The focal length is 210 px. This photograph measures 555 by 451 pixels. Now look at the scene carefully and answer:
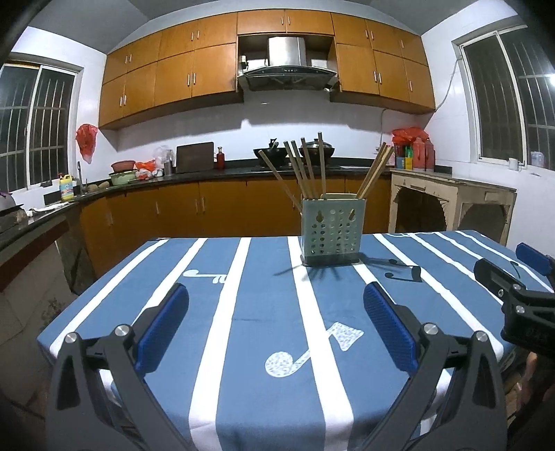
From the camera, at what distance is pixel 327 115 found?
1.950m

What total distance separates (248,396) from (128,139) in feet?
9.190

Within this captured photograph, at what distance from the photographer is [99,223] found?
1246 millimetres

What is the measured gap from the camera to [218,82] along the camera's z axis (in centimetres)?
150.9

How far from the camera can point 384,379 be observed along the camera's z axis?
17.1cm

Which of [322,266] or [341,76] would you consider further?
[341,76]

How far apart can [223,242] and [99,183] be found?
2.193m

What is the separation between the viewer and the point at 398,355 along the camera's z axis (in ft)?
0.228

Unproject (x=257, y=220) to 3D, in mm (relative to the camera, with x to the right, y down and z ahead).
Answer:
(-152, -44, 1681)

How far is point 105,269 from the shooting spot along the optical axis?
1.290 m

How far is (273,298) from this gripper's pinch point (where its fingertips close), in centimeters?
22.9

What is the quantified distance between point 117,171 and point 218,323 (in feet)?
7.621

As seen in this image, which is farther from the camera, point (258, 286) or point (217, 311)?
point (258, 286)

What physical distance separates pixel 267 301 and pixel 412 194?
5.935ft

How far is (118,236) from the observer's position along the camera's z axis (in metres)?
1.485

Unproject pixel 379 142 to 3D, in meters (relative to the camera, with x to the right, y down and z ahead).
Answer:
(1.122, -0.917, 2.021)

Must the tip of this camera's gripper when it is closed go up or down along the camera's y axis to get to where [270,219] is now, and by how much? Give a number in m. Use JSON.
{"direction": "up", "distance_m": 0.092}

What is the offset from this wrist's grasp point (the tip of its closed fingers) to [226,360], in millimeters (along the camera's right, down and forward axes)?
(-61, 128, 86)

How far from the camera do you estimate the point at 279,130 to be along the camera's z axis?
199.8 cm

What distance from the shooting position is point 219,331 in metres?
0.266

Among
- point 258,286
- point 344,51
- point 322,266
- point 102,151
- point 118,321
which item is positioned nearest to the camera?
point 118,321

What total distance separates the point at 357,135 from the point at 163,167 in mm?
2099

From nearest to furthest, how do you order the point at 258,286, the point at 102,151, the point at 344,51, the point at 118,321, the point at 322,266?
the point at 118,321, the point at 258,286, the point at 322,266, the point at 344,51, the point at 102,151

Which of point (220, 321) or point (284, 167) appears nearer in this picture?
point (220, 321)

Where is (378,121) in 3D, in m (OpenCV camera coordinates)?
(1.121, -1.150, 1.952)

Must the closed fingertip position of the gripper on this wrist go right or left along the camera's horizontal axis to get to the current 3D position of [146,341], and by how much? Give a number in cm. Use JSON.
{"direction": "left", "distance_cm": 5.3}

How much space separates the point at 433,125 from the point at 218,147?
2362 millimetres
